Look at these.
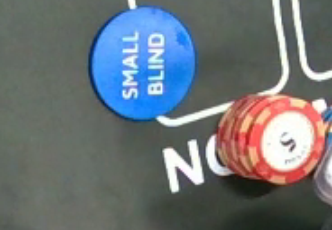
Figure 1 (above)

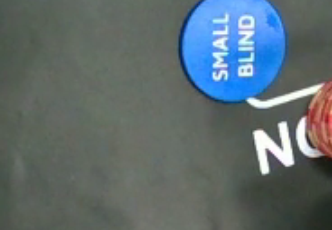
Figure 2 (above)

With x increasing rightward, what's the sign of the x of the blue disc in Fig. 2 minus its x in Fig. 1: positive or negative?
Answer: positive
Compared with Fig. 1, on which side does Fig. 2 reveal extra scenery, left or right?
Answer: left
